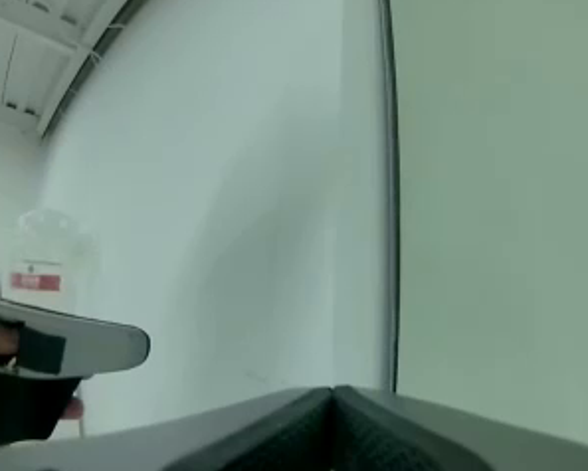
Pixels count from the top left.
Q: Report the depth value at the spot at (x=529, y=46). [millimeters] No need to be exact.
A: 367
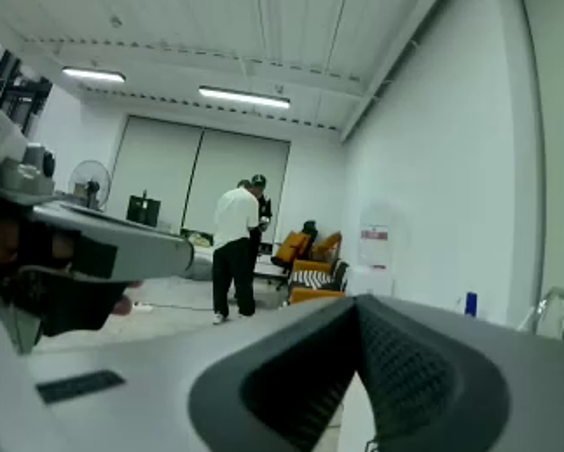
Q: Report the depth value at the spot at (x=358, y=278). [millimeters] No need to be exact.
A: 1809
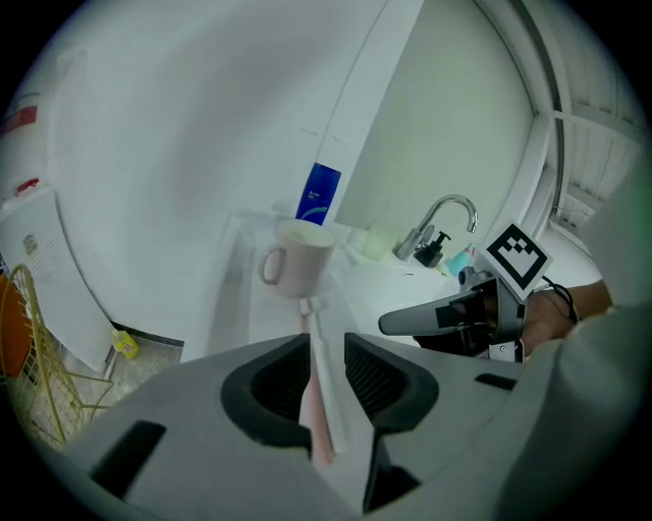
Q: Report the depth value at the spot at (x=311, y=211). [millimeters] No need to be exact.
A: 272
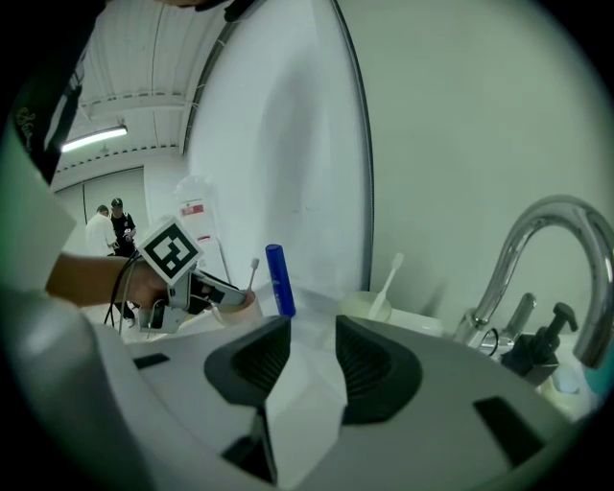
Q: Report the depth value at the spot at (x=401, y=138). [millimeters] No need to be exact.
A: 272
